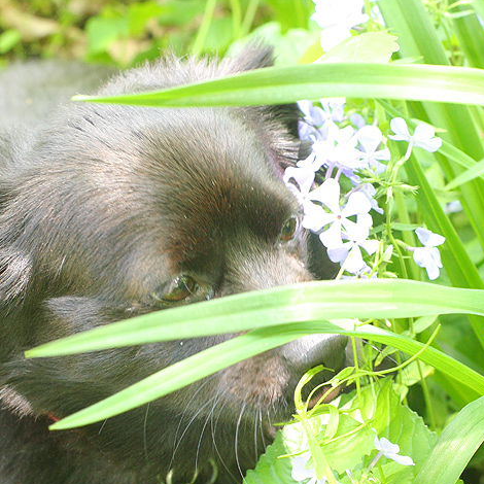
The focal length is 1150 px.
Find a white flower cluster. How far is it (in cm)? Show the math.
Position in the image: (360, 201)
Edge pixels: (325, 102), (373, 273)
Apparent size = √((373 - 325)² + (273 - 102)²) = 178 px
Physical size ≈ 6.8 cm
Depth = focal length · physical size / apparent size = 1150 · 6.8 / 178 = 43.9 cm
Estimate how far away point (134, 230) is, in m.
0.466
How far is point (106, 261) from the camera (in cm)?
47.5
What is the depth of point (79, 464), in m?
0.539
